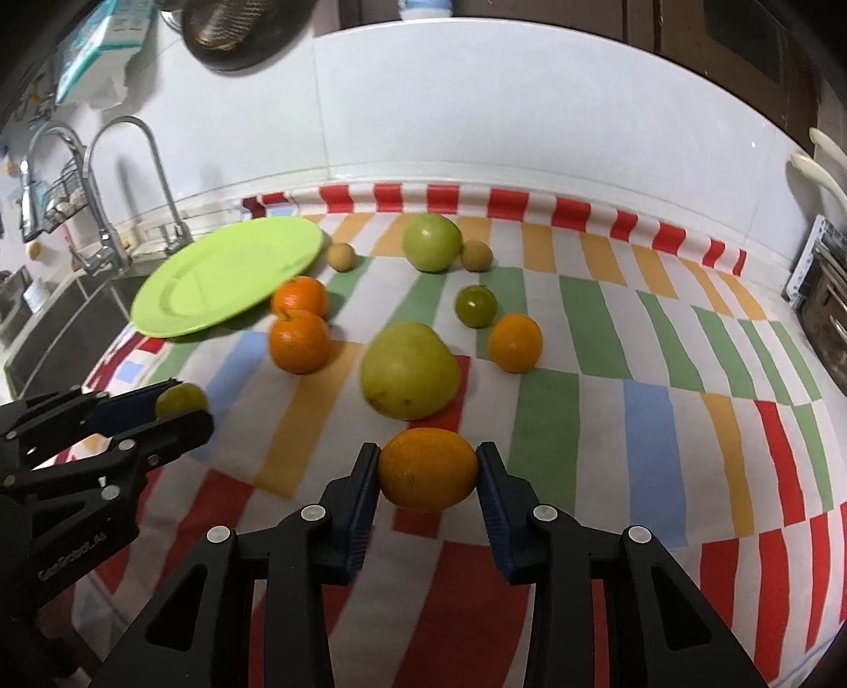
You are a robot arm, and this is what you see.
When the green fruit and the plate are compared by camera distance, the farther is the plate.
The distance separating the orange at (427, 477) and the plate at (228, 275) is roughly 29.7 cm.
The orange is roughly 3.3 cm across.
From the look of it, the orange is 10.0 cm from the camera.
